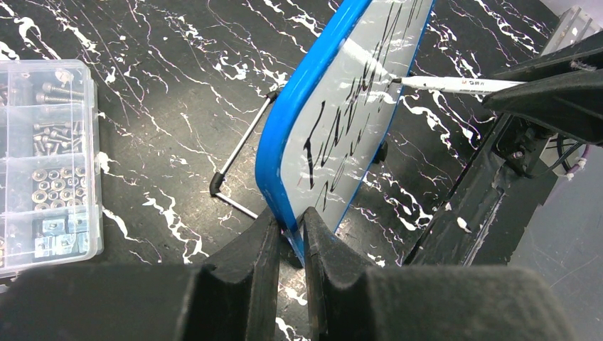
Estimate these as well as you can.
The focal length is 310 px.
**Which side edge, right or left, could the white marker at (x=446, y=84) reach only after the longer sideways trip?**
left

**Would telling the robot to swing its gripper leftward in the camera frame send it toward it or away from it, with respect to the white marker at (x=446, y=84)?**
away from it

